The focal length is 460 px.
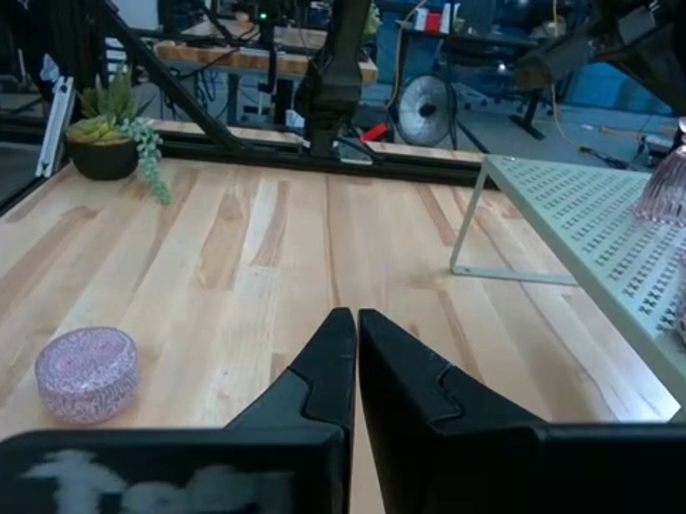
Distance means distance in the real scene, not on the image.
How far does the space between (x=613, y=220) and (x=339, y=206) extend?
1.123 feet

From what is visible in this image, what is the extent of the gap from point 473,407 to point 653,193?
0.391 m

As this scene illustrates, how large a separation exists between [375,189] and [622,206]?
35.8cm

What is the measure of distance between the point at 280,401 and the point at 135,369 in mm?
282

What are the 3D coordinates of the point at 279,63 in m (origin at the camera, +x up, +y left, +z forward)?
(0.634, 0.210, 1.512)

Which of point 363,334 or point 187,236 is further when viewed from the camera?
point 187,236

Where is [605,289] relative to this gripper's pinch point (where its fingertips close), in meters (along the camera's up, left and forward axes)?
(0.000, -0.145, 0.164)

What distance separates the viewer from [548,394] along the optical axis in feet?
1.269

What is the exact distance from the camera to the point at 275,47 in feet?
5.104

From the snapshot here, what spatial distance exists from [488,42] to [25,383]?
396.0cm

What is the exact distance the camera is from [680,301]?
234 mm

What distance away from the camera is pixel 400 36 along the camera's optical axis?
3.469 metres

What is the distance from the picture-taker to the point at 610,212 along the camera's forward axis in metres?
0.384

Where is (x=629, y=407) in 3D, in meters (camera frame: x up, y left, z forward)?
(-0.123, -0.234, 0.388)

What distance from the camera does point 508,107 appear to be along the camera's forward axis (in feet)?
13.833

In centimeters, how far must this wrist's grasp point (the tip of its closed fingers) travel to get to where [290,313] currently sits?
32.6

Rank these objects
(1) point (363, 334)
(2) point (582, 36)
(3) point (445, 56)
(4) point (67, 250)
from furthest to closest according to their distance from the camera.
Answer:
(3) point (445, 56) > (4) point (67, 250) > (2) point (582, 36) > (1) point (363, 334)

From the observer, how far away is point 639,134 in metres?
4.018

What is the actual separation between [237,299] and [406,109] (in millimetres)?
3357

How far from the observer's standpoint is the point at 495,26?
3714mm

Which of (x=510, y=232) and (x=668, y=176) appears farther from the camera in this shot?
(x=510, y=232)

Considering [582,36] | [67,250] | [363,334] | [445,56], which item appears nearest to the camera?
[363,334]

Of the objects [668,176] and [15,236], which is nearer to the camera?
[668,176]

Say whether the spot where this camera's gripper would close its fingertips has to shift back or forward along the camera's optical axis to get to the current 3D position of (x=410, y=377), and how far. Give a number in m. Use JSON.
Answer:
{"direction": "back", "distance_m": 0.037}

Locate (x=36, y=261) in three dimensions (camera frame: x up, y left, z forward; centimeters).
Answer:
(-0.5, 30.1, 44.0)

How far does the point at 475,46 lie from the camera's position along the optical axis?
11.945 ft

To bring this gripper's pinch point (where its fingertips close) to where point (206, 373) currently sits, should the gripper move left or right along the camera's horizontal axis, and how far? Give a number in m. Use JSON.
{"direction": "left", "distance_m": 0.111}
